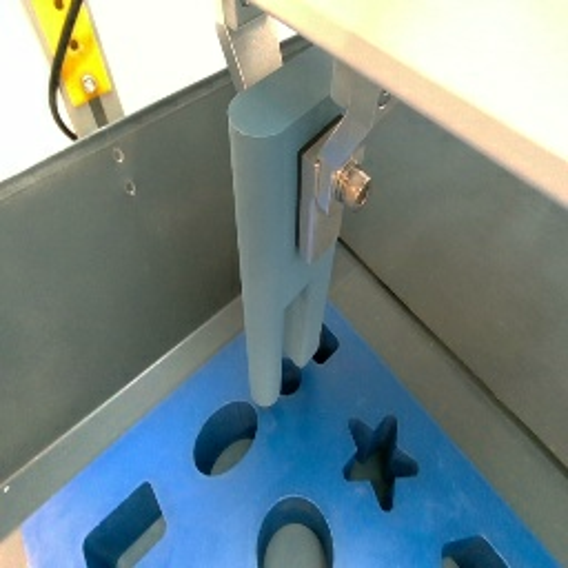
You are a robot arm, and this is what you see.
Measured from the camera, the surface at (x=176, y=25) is 30.5 centimetres away.
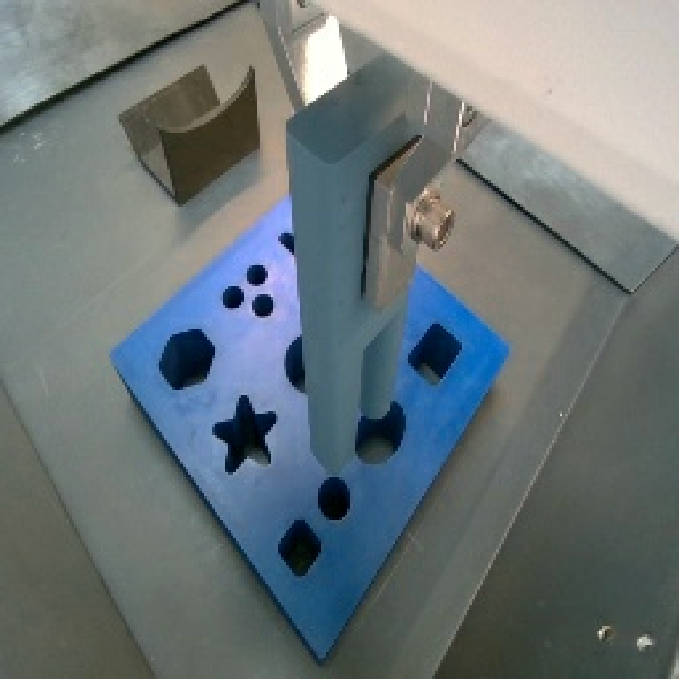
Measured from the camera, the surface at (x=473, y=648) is 26.9 centimetres away.
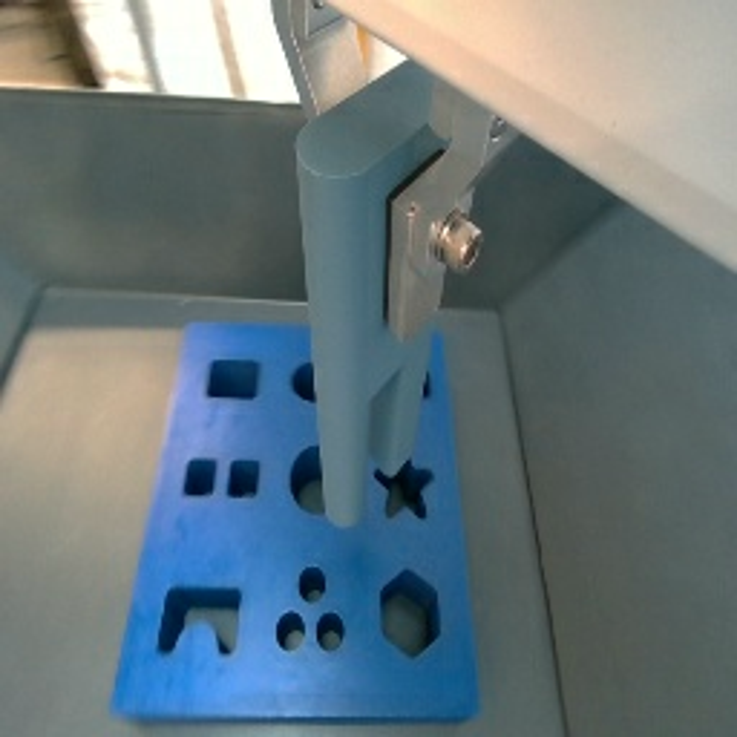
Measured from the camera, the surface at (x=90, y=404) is 41.4 centimetres away.
